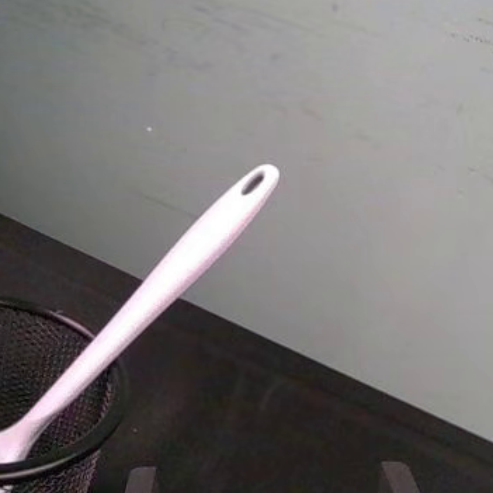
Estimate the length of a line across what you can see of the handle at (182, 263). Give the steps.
Real size ≈ 12.2 cm
Edges: (22, 423), (276, 170)
Size in pixels = √((276 - 22)² + (423 - 170)²) = 359 px
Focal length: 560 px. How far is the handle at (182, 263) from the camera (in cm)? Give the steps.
Distance from the camera = focal length · real size / size in pixels = 560 · 12.2 / 359 = 19.0 cm
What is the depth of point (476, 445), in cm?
40.0
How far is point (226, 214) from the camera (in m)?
0.18
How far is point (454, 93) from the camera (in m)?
0.61
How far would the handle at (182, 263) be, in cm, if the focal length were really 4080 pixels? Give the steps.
Distance from the camera = focal length · real size / size in pixels = 4080 · 12.2 / 359 = 138.7 cm
